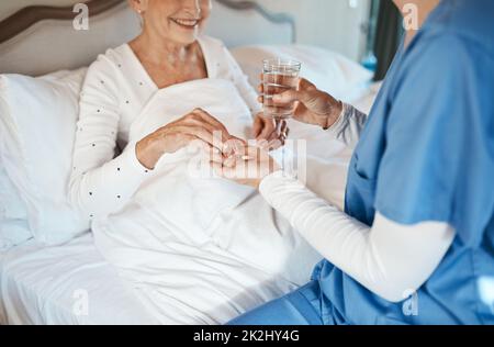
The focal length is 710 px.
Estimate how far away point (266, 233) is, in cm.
149.8
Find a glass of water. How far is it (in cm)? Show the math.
Position in the image: (279, 85)
Endpoints: (276, 119), (281, 58)
Apparent size = sqrt((281 - 276)**2 + (119 - 58)**2) = 61 px
Actual size ~ 12.2 cm
Distance = focal length * actual size / apparent size = 710 * 12.2 / 61 = 142.0 cm
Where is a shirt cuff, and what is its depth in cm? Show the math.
Position in the image: (131, 163)
Endpoints: (122, 153), (144, 176)
Apparent size = sqrt((144 - 122)**2 + (176 - 153)**2) = 32 px
Actual size ~ 6.6 cm
Distance = focal length * actual size / apparent size = 710 * 6.6 / 32 = 146.4 cm
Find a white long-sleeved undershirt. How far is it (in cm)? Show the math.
Position in the image: (355, 239)
Endpoints: (278, 171), (425, 279)
Apparent size = sqrt((425 - 278)**2 + (279 - 171)**2) = 182 px
Actual size ~ 29.7 cm
Distance = focal length * actual size / apparent size = 710 * 29.7 / 182 = 115.9 cm
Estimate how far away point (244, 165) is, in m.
1.36
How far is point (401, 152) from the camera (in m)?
1.08
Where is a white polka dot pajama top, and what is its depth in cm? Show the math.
Position in the image: (115, 120)
Endpoints: (69, 197), (203, 36)
Apparent size = sqrt((203 - 69)**2 + (197 - 36)**2) = 209 px
Actual size ~ 46.5 cm
Distance = focal length * actual size / apparent size = 710 * 46.5 / 209 = 158.0 cm
